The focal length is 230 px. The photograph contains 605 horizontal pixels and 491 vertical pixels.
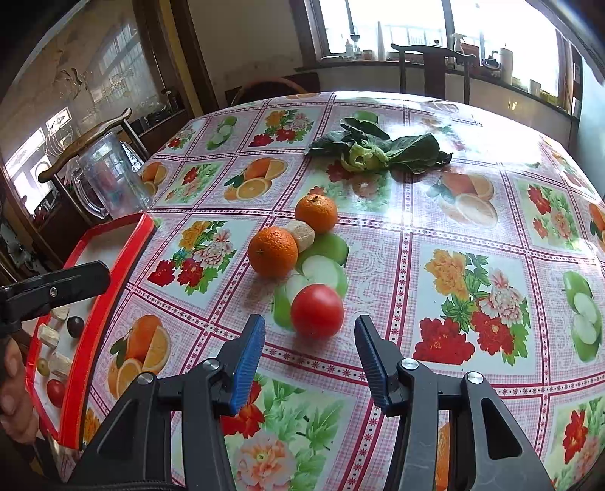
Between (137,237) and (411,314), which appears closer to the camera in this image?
(411,314)

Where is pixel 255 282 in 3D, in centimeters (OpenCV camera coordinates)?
(-4.1, 1.7, 17.5)

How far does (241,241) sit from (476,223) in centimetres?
21.8

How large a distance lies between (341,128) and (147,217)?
0.29 m

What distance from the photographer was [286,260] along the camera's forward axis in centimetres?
15.8

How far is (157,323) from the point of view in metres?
0.16

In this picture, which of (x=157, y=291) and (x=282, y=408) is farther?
(x=157, y=291)

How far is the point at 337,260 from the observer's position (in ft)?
0.57

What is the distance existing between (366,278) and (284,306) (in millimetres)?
61

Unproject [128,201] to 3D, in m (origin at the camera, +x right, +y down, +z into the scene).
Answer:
(-0.285, -0.092, 0.280)

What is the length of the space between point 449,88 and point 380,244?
51.89 inches

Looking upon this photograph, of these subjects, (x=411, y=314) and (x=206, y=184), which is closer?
(x=411, y=314)

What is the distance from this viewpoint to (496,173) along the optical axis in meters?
0.19

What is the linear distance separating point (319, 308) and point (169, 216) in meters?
0.26

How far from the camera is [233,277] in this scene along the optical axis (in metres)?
0.18

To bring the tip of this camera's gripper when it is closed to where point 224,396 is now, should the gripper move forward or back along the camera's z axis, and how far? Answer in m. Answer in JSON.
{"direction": "back", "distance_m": 0.064}

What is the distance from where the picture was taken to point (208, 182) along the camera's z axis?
0.998ft

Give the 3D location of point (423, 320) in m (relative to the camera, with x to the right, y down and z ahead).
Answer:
(0.073, 0.038, 0.132)

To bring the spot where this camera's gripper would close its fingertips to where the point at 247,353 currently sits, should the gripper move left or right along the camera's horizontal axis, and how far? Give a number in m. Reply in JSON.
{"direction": "left", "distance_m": 0.026}

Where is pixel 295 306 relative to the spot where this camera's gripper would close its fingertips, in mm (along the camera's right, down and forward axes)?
(-8, -10, 1)

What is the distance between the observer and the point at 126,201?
0.28m

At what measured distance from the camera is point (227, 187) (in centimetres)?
28.1

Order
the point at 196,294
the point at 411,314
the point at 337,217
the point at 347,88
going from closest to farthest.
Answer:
the point at 411,314 < the point at 196,294 < the point at 337,217 < the point at 347,88

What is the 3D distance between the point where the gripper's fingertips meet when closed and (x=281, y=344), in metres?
0.03

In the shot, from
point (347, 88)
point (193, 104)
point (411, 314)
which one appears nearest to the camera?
point (411, 314)

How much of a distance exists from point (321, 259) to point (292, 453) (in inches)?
5.37

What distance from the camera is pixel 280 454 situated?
94 millimetres
